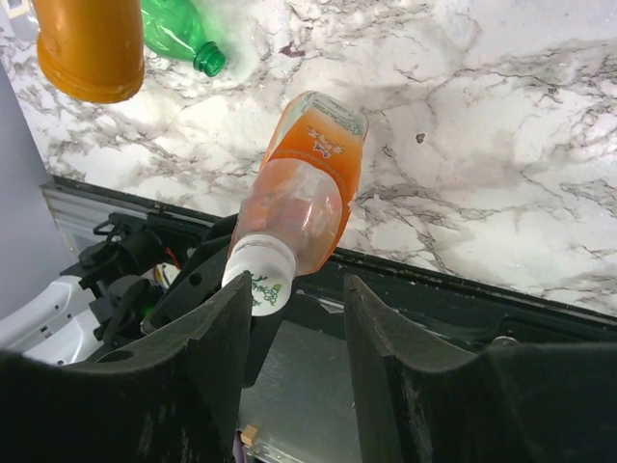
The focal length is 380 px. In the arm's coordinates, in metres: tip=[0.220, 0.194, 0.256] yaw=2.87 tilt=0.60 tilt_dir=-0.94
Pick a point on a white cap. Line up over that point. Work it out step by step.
White cap: at (260, 255)
Where the gripper would land: (435, 135)
Gap right in the image ≈ -0.020 m
Gap up in the image ≈ 0.005 m (measured in the arm's xy plane; from this camera angle, the point appears below the landing spot)
Image right, in the arm's axes = (cos(yaw), sin(yaw)) = (cos(2.87), sin(2.87)) = (-0.963, 0.268)
Image up, in the arm's axes = (-sin(yaw), cos(yaw)) = (-0.268, -0.963)
Move = gap right × image right + gap up × image up = -0.020 × (-0.963, 0.268) + 0.005 × (-0.268, -0.963) = (0.018, -0.010) m
Goal = tip + move = (0.220, 0.194) + (0.018, -0.010) = (0.238, 0.184) m
Length of the move = √(0.018² + (-0.010)²) = 0.021 m
Lined up to begin with (within 0.02 m)? 0.021 ≥ 0.02, so no
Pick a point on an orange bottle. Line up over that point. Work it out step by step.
Orange bottle: at (91, 39)
Where the gripper would land: (435, 135)
Gap right in the image ≈ -0.014 m
Gap up in the image ≈ 0.088 m
Image right, in the arm's axes = (cos(yaw), sin(yaw)) = (cos(2.87), sin(2.87)) = (-0.963, 0.268)
Image up, in the arm's axes = (-sin(yaw), cos(yaw)) = (-0.268, -0.963)
Move = gap right × image right + gap up × image up = -0.014 × (-0.963, 0.268) + 0.088 × (-0.268, -0.963) = (-0.010, -0.088) m
Goal = tip + move = (0.220, 0.194) + (-0.010, -0.088) = (0.210, 0.106) m
Length of the move = √((-0.010)² + (-0.088)²) = 0.089 m
Lined up to begin with (within 0.02 m)? 0.089 ≥ 0.02, so no
